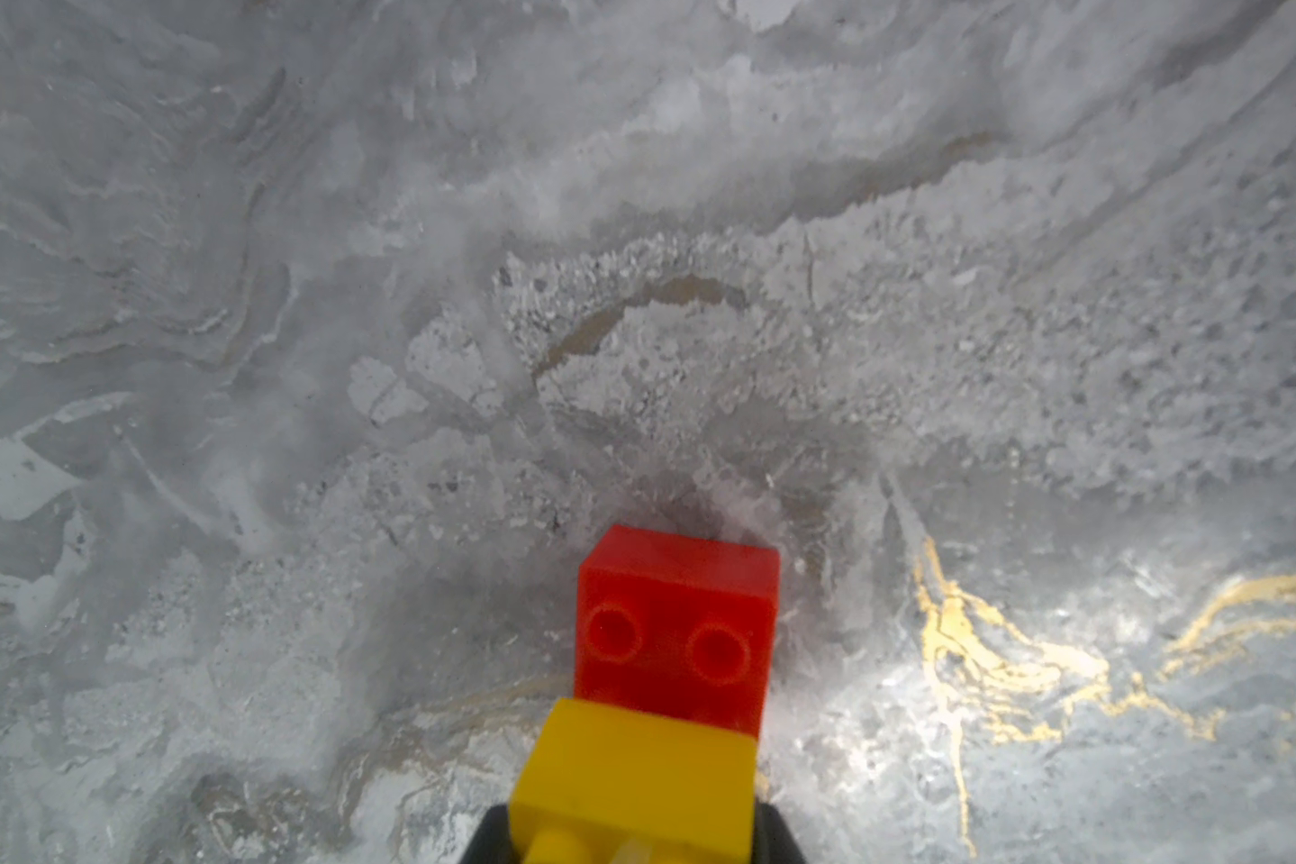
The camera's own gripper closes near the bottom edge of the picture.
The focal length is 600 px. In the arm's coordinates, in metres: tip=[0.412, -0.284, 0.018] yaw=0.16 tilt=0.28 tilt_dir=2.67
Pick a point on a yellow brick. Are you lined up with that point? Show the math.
Yellow brick: at (635, 786)
Spot straight below the gripper: (637, 842)
Error right in the picture ≈ 0.001 m
Error up in the picture ≈ 0.015 m
Picture right, in the arm's axes = (cos(yaw), sin(yaw)) = (cos(0.16), sin(0.16)) = (0.987, 0.159)
Picture up, in the arm's axes = (-sin(yaw), cos(yaw)) = (-0.159, 0.987)
Move = error right * picture right + error up * picture up = 0.001 * (0.987, 0.159) + 0.015 * (-0.159, 0.987) = (-0.001, 0.015) m
Goal = tip + move = (0.412, -0.284) + (-0.001, 0.015) = (0.411, -0.269) m
Distance to move = sqrt((-0.001)^2 + 0.015^2) = 0.015 m
Lined up (within 0.02 m)? 0.015 < 0.02, so yes
